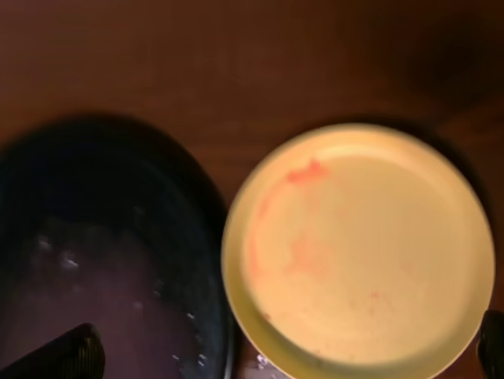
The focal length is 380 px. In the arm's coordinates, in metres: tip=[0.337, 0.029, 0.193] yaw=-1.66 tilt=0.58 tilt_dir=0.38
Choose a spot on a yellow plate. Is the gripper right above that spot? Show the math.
Yellow plate: at (359, 244)
Going straight down, the gripper lands at: (356, 279)
Offset right in the image ≈ 0.003 m
Offset up in the image ≈ 0.025 m
Image right, in the arm's axes = (cos(yaw), sin(yaw)) = (cos(-1.66), sin(-1.66)) = (-0.089, -0.996)
Image up, in the arm's axes = (-sin(yaw), cos(yaw)) = (0.996, -0.089)
Move = offset right × image right + offset up × image up = 0.003 × (-0.089, -0.996) + 0.025 × (0.996, -0.089) = (0.025, -0.005) m
Target = tip + move = (0.337, 0.029) + (0.025, -0.005) = (0.362, 0.024) m
Length of the move = √(0.025² + (-0.005)²) = 0.025 m
Lined up (within 0.02 m)? 0.025 ≥ 0.02, so no
